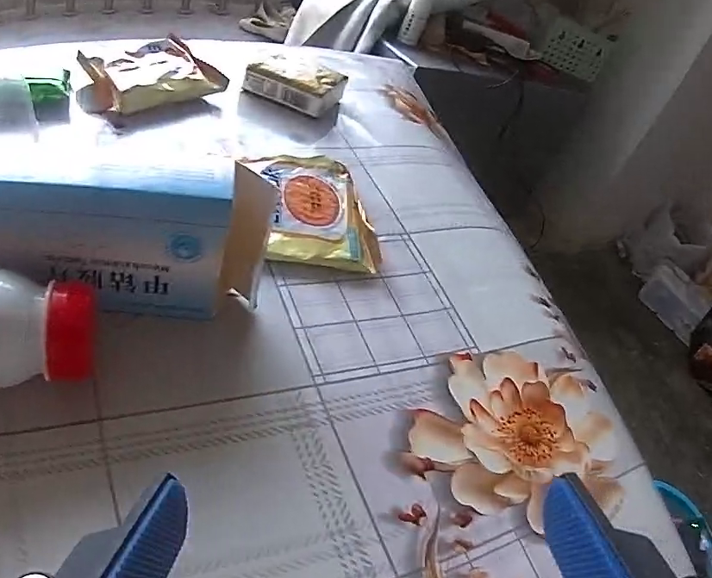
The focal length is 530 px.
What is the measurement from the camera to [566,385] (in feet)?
0.951

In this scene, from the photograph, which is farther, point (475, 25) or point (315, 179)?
point (475, 25)

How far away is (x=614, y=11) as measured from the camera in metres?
1.065

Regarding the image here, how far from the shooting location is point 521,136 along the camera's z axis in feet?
3.507

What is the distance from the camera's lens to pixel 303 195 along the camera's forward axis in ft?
1.038

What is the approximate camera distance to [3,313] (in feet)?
0.531

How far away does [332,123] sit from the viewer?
1.360 ft

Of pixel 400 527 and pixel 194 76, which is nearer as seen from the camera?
pixel 400 527

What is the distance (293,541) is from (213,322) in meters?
0.110

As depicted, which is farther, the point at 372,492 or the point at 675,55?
the point at 675,55

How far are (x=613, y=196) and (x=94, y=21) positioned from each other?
5.707 ft

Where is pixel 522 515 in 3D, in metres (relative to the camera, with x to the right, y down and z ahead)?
(0.079, 0.105, 0.224)

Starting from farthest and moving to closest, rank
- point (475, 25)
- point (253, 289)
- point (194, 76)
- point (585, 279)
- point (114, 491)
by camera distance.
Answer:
point (585, 279) > point (475, 25) > point (194, 76) > point (253, 289) > point (114, 491)

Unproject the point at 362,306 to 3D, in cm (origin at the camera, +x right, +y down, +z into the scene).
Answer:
(0.3, 0.9, 28.5)

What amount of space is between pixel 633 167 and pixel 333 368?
4.056ft

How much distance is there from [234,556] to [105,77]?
13.39 inches

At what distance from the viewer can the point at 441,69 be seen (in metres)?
0.829

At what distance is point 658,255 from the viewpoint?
1.370 metres

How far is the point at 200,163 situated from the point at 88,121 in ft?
0.596

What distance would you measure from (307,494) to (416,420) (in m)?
0.068

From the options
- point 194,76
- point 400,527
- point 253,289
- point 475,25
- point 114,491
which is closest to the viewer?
point 114,491

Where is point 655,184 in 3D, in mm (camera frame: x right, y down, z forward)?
(836, -314, 1308)

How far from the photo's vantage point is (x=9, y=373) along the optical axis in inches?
6.61
